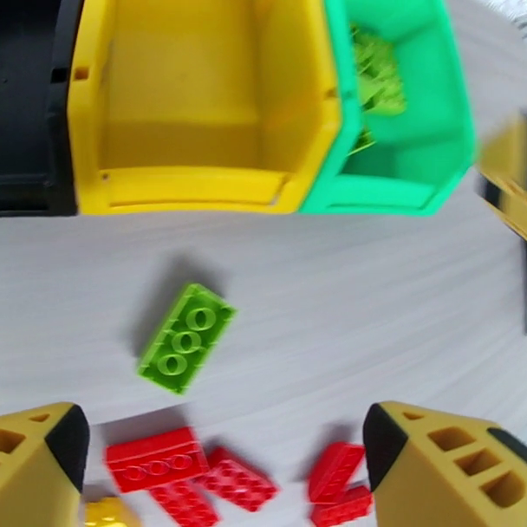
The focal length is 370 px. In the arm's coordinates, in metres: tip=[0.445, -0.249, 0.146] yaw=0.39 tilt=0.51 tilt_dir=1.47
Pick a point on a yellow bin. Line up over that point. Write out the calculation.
Yellow bin: pixel (204, 103)
Spot straight below the gripper: (163, 336)
Gap right in the image ≈ 0.025 m
Gap up in the image ≈ 0.140 m
Image right, in the arm's axes = (cos(yaw), sin(yaw)) = (cos(0.39), sin(0.39)) = (0.925, 0.380)
Image up, in the arm's axes = (-sin(yaw), cos(yaw)) = (-0.380, 0.925)
Move = gap right × image right + gap up × image up = 0.025 × (0.925, 0.380) + 0.140 × (-0.380, 0.925) = (-0.030, 0.139) m
Target = tip + move = (0.445, -0.249) + (-0.030, 0.139) = (0.415, -0.110) m
Length of the move = √((-0.030)² + 0.139²) = 0.142 m
Lined up already (within 0.02 m)? 0.142 ≥ 0.02, so no
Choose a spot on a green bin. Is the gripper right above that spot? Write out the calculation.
Green bin: pixel (420, 156)
Spot straight below the gripper: (163, 336)
Gap right in the image ≈ 0.184 m
Gap up in the image ≈ 0.119 m
Image right, in the arm's axes = (cos(yaw), sin(yaw)) = (cos(0.39), sin(0.39)) = (0.925, 0.380)
Image up, in the arm's axes = (-sin(yaw), cos(yaw)) = (-0.380, 0.925)
Move = gap right × image right + gap up × image up = 0.184 × (0.925, 0.380) + 0.119 × (-0.380, 0.925) = (0.125, 0.180) m
Target = tip + move = (0.445, -0.249) + (0.125, 0.180) = (0.570, -0.069) m
Length of the move = √(0.125² + 0.180²) = 0.219 m
Lined up (within 0.02 m)? 0.219 ≥ 0.02, so no
